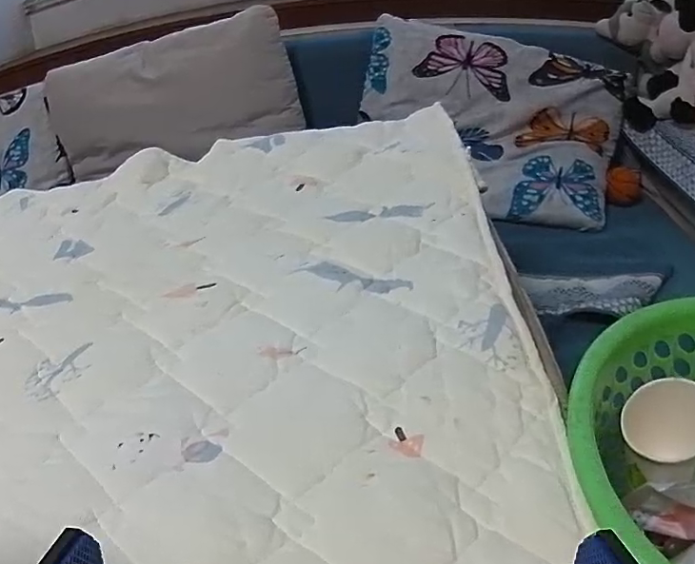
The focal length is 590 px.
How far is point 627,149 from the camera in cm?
125.2

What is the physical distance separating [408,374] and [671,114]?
43.87 inches

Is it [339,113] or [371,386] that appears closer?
[371,386]

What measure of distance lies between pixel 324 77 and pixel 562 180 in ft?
1.923

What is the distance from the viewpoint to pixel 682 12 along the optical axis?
3.466 ft

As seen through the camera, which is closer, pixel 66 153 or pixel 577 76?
pixel 577 76

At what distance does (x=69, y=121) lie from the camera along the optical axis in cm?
128.4

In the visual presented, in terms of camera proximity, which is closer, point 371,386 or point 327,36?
point 371,386

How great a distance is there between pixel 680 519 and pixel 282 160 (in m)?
0.513

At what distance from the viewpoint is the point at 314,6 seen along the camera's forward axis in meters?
1.525

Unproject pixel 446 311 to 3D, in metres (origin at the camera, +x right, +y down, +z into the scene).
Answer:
(0.064, 0.018, 0.377)

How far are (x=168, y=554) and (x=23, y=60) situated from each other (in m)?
1.873

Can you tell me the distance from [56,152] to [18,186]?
12.8cm

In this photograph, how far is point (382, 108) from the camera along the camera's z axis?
126.7cm

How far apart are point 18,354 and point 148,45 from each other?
42.55 inches

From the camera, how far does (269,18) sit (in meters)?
1.234

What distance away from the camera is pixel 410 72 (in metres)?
1.231

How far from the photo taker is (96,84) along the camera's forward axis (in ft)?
4.090

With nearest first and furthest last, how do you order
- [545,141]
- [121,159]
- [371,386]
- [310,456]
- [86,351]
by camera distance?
[310,456]
[371,386]
[86,351]
[545,141]
[121,159]

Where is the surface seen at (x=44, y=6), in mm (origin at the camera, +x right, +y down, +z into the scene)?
(-1113, -1083, 1826)

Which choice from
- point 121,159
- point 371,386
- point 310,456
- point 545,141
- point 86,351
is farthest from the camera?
point 121,159

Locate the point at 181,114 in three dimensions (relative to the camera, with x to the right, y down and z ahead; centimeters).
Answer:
(-36.5, -38.3, 124.5)

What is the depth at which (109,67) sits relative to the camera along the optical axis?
1.247 metres
